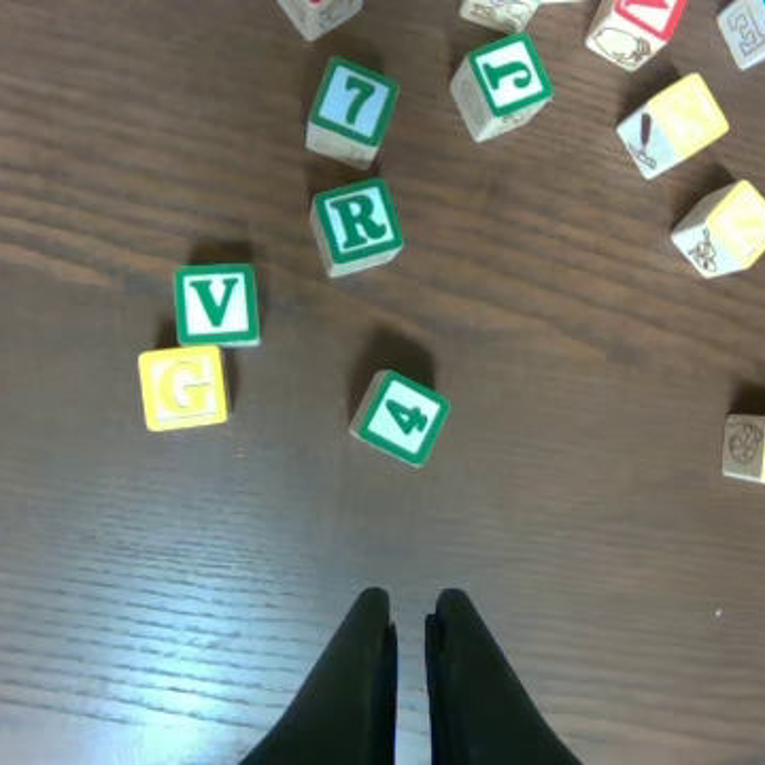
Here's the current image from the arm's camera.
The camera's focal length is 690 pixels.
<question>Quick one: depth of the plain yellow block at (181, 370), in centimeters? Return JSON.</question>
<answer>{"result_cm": 26}</answer>
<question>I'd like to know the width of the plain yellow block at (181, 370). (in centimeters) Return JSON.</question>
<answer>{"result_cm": 3}</answer>
